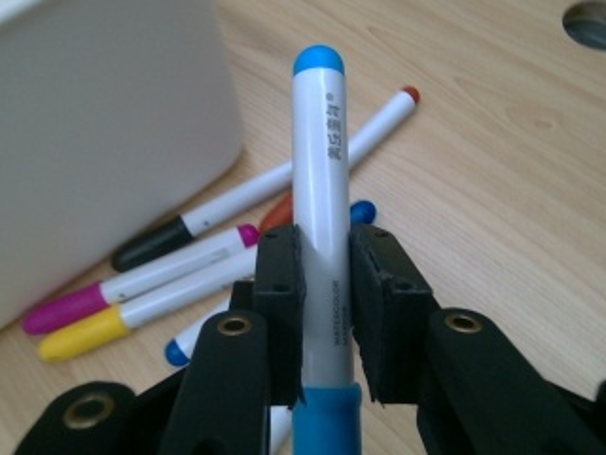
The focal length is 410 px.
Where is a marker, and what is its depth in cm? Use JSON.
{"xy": [69, 308], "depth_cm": 21.3}
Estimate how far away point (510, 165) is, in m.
0.243
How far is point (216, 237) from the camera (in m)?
0.226
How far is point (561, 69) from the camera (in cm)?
26.8
